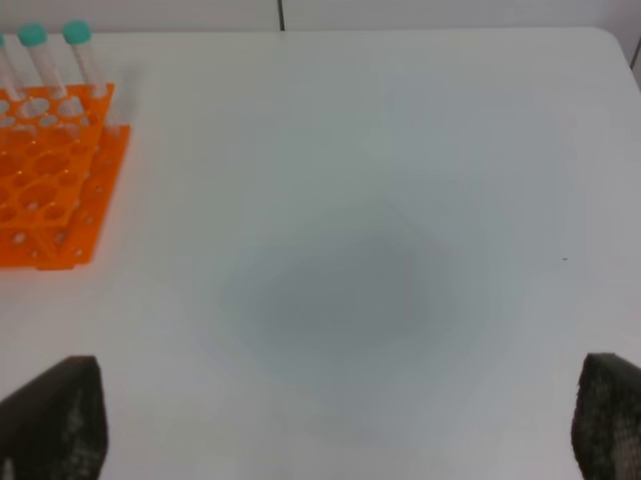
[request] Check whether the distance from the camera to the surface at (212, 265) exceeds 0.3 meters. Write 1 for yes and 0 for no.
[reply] 1
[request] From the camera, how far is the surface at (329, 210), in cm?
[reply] Approximately 50.7 centimeters
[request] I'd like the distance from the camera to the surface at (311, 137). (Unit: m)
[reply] Approximately 0.568 meters
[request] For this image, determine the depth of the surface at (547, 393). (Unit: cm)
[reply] Approximately 39.6 centimeters
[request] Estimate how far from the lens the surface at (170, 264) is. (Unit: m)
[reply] Approximately 0.474 meters
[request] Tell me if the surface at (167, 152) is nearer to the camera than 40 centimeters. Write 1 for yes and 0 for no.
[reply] 0
